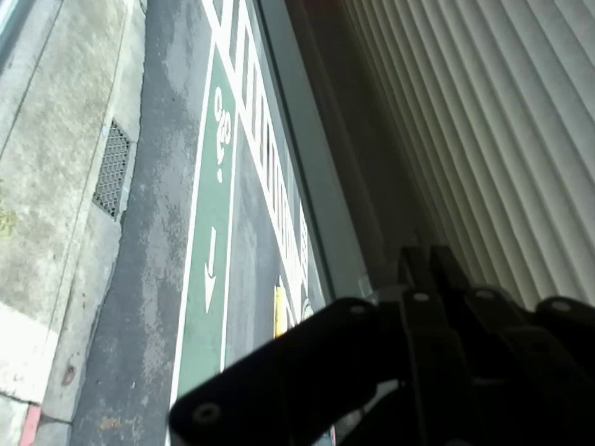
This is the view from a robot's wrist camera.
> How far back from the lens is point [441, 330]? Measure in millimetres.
101 mm
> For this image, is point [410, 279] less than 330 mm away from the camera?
yes
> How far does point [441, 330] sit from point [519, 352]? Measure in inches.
0.7 in
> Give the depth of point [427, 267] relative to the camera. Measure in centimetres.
14.6 cm
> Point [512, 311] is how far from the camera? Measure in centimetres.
11.5 cm
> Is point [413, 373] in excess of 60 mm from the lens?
yes
